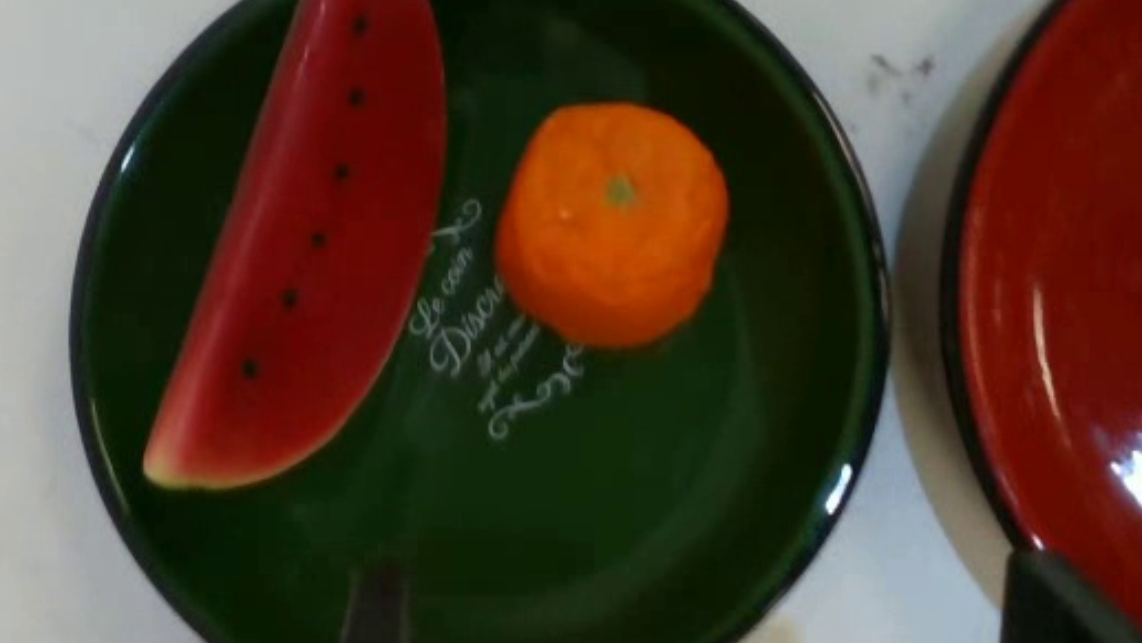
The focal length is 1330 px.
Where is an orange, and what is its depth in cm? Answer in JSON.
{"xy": [610, 226], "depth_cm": 33.5}
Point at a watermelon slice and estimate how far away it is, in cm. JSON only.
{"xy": [312, 208], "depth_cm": 33.8}
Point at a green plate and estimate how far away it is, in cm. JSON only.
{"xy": [672, 493], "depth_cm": 36.9}
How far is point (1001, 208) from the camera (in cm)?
34.2
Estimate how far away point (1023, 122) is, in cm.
34.0
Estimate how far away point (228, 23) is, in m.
0.380
